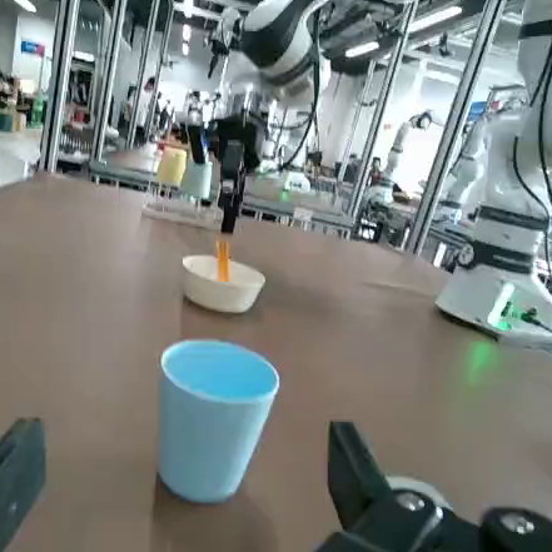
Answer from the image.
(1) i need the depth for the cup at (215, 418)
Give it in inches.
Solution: The depth is 11.2 inches.
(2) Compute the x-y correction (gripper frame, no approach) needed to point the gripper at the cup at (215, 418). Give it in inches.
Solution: The gripper should go 0.3 inches right and 2.1 inches down.
